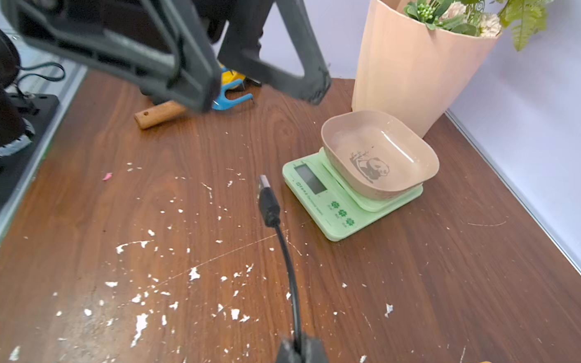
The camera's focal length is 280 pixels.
depth to the point at 460,275 (millimeters) = 348
estimated depth of the point at 297,179 (millimeters) = 389
lens-to-point at 209,96 distance (millimeters) = 101
